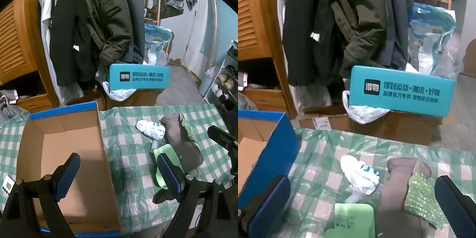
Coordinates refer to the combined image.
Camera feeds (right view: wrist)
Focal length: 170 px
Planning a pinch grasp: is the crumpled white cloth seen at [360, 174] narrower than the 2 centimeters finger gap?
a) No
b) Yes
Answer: a)
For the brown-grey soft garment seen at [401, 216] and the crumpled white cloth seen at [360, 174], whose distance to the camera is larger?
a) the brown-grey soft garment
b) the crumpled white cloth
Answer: b)
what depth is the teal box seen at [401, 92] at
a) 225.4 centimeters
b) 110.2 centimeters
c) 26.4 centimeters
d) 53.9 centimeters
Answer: d)
